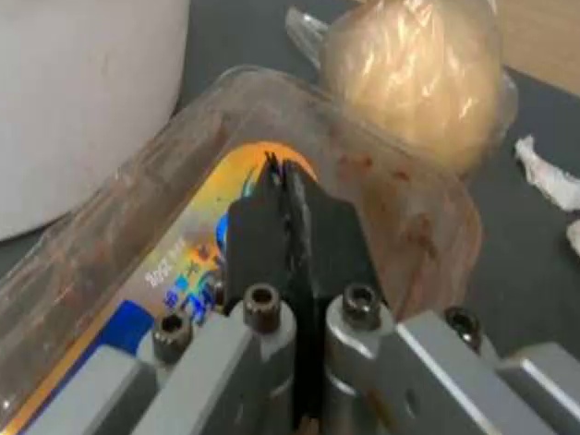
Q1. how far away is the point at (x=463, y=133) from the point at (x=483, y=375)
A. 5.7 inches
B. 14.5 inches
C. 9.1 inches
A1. A

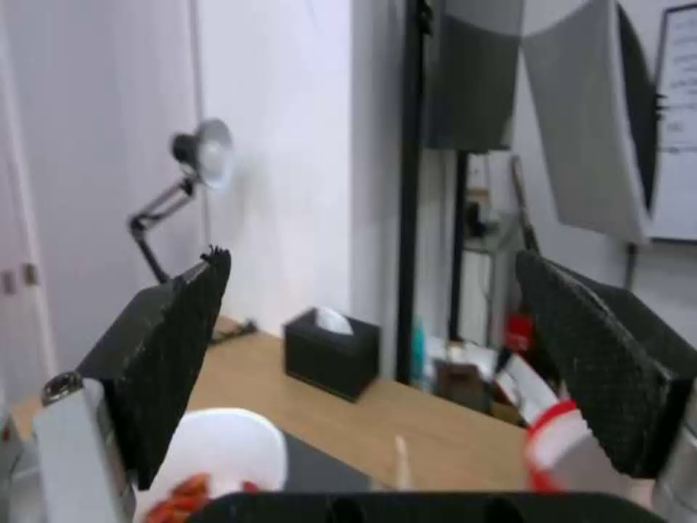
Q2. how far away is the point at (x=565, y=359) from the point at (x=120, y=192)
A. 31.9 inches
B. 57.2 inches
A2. B

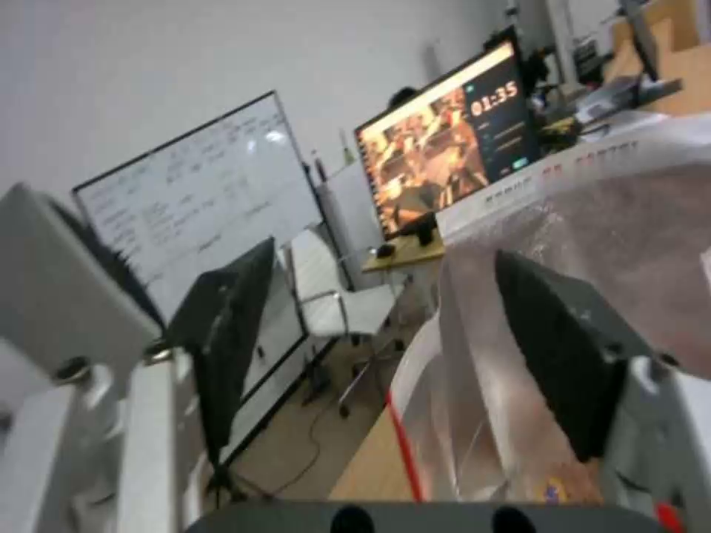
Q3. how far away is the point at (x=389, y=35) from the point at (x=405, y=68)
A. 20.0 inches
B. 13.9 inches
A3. B

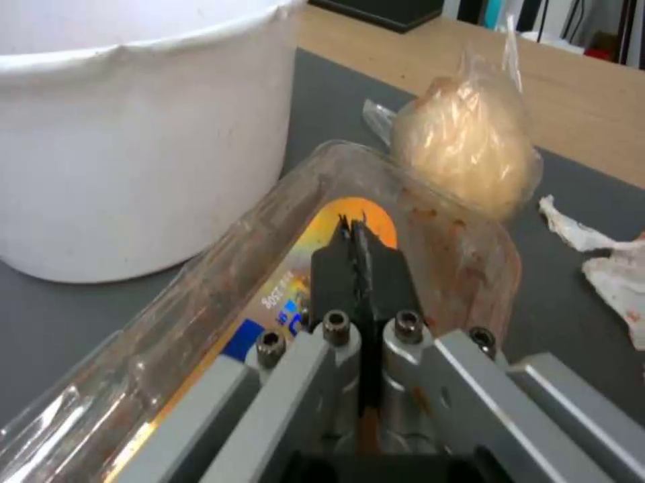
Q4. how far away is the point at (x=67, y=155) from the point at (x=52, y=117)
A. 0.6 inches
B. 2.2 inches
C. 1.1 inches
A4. A

